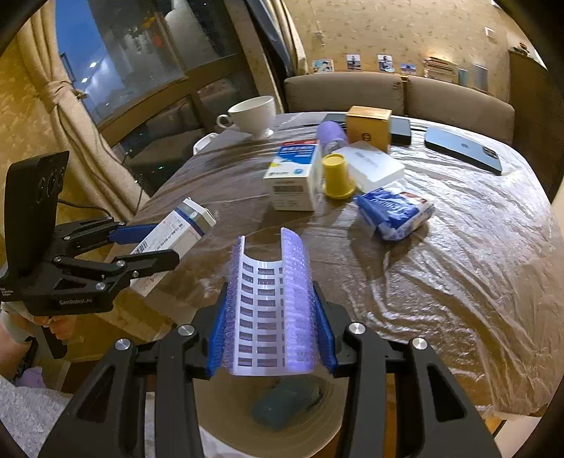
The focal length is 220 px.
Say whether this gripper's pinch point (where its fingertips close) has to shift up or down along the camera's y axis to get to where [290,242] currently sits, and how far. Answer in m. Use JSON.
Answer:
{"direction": "up", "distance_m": 0.034}

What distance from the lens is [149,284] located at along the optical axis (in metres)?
0.15

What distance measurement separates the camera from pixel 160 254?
149 mm

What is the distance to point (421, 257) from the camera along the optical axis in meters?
0.16

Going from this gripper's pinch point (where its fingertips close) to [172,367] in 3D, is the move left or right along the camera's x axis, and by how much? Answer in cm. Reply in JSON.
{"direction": "left", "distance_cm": 3.2}

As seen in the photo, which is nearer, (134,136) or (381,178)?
(381,178)

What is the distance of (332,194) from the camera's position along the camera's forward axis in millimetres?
224

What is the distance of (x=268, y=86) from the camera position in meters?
1.48

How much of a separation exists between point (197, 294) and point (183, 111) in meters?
1.29

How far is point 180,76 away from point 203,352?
4.646 ft

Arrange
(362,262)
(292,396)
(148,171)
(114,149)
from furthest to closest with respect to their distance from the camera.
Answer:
(148,171), (114,149), (362,262), (292,396)

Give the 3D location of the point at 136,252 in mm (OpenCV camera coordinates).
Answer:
(-127, 14, 175)

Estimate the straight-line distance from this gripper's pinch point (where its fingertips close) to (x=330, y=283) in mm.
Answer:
62

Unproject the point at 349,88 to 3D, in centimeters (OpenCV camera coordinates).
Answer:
(56.1, -108.7, 123.8)

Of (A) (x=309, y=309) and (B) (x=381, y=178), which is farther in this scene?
(B) (x=381, y=178)

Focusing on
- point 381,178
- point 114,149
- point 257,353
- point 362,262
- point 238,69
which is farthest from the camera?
point 238,69

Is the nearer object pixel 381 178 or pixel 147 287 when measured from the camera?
pixel 147 287

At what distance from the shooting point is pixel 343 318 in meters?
0.08

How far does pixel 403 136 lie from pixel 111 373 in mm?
382

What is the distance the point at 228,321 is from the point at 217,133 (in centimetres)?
151.8

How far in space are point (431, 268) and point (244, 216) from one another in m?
0.20

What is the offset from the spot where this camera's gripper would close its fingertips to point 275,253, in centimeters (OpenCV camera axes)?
(0.2, -2.1, 7.6)

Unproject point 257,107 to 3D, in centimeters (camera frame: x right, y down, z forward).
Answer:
(-2.5, -21.6, 31.5)

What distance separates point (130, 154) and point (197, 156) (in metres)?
0.79

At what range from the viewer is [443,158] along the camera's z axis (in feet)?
0.73

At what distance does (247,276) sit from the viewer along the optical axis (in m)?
0.10

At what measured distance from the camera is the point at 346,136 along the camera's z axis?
0.863 ft
